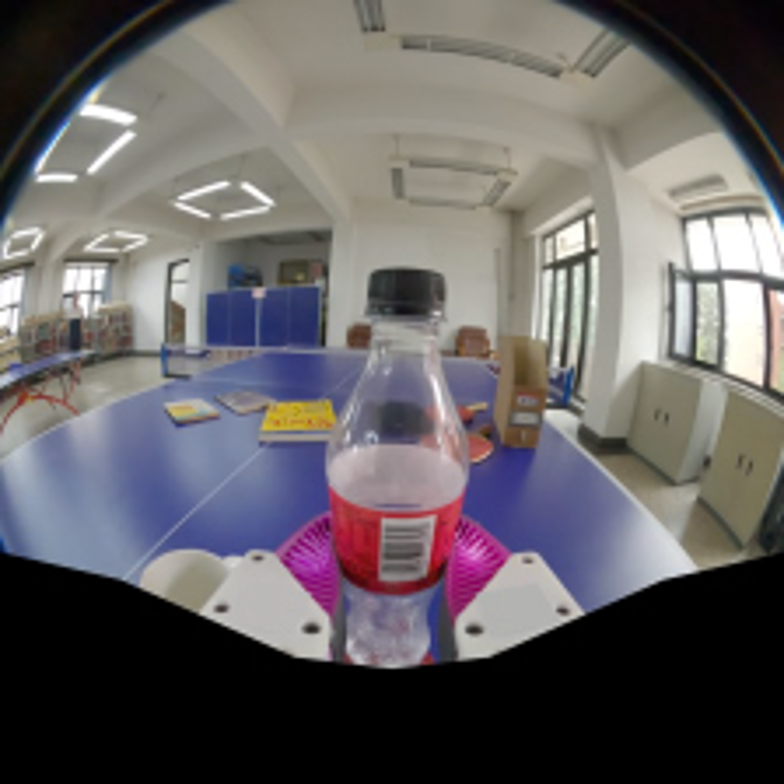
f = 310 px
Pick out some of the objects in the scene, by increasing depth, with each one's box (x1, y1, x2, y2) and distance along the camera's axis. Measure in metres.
white cup: [140, 550, 228, 612]; 0.172 m
red table tennis paddle: [469, 430, 494, 462]; 0.651 m
cardboard box: [494, 336, 550, 448]; 0.668 m
yellow book: [259, 399, 336, 441]; 0.751 m
magazine: [217, 388, 273, 413]; 0.900 m

